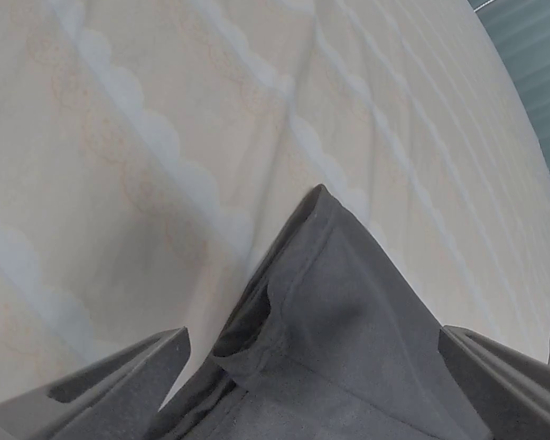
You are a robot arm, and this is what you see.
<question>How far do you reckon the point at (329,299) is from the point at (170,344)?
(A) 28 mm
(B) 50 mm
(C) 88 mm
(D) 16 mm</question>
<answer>C</answer>
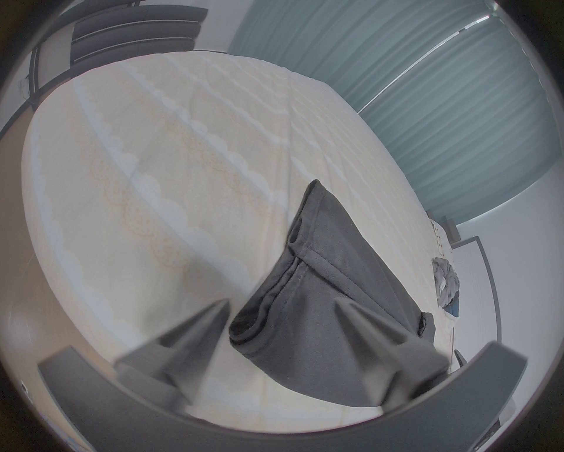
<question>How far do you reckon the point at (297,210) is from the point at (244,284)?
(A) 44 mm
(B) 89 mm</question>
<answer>B</answer>
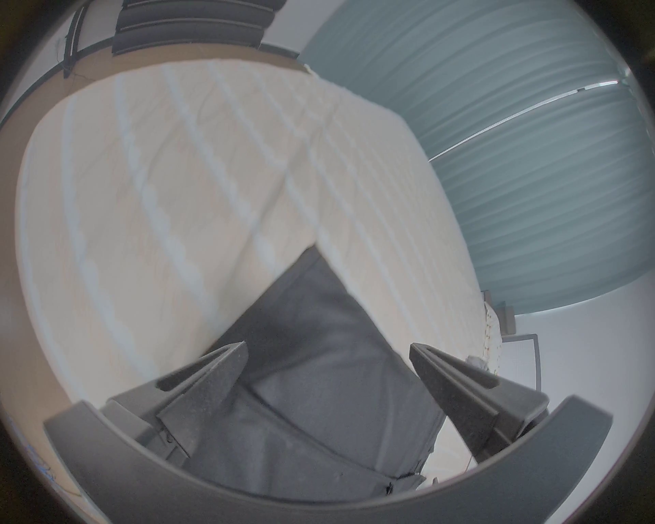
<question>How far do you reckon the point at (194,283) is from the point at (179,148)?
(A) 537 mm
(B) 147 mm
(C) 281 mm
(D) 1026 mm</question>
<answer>B</answer>
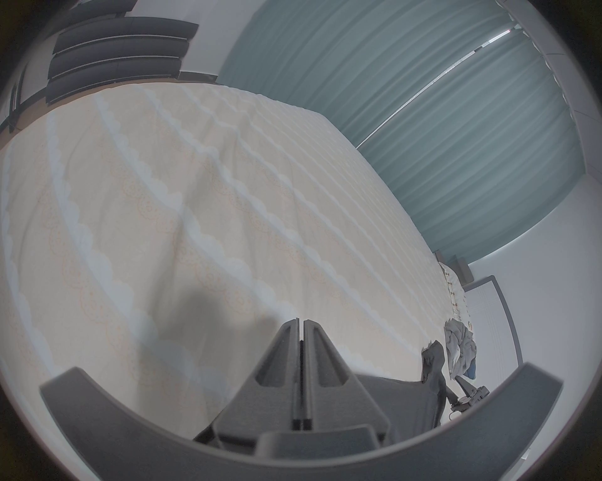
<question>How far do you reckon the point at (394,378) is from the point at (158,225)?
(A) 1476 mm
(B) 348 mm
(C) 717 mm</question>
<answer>B</answer>
